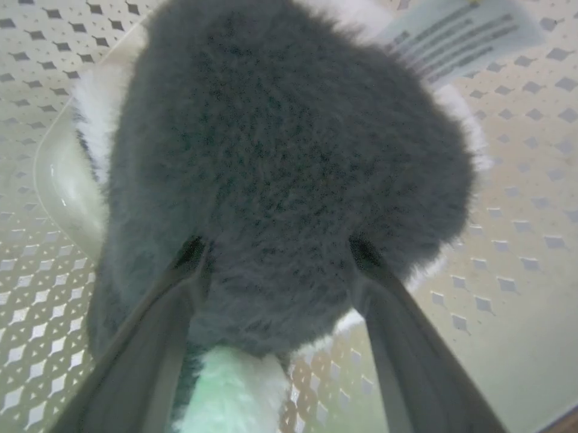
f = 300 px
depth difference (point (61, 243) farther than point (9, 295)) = 4.1 cm.
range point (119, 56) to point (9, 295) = 15.3 cm.
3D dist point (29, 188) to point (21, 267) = 5.4 cm.
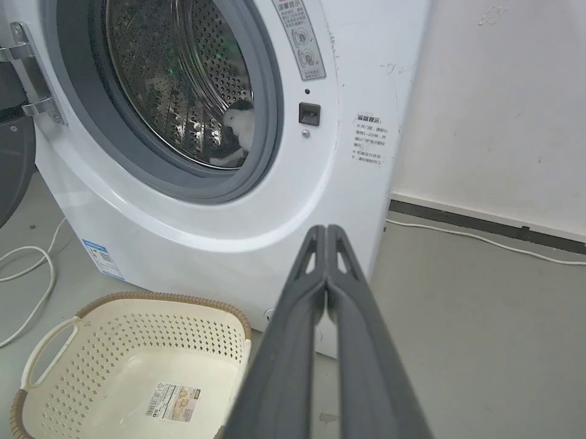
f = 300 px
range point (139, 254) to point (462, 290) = 74.9 cm.
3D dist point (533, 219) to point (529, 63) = 40.3 cm.
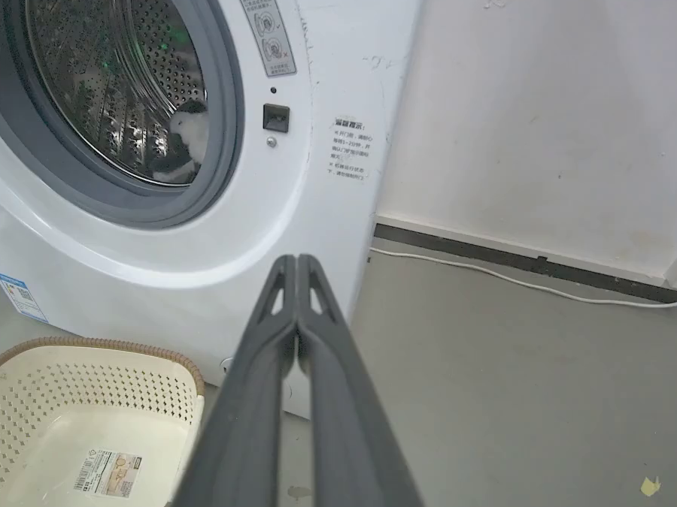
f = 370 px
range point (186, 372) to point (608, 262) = 91.5 cm.
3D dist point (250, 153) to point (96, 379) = 43.4 cm.
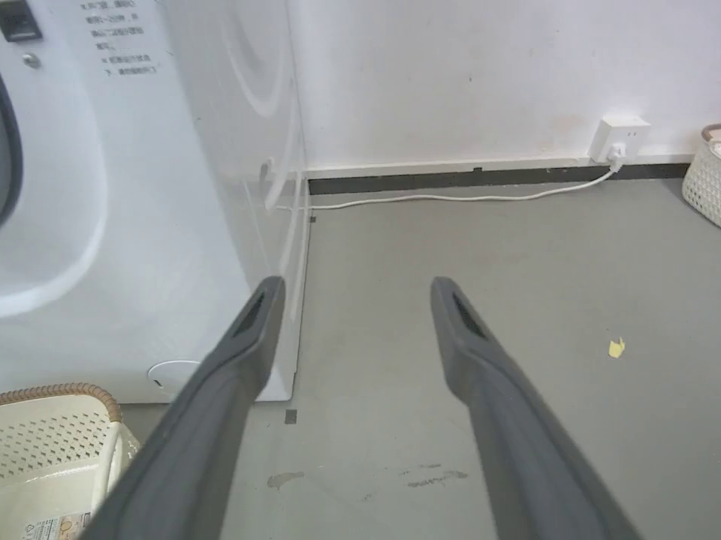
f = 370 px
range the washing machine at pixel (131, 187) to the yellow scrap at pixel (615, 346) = 70.6 cm.
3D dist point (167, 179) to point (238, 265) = 9.2 cm.
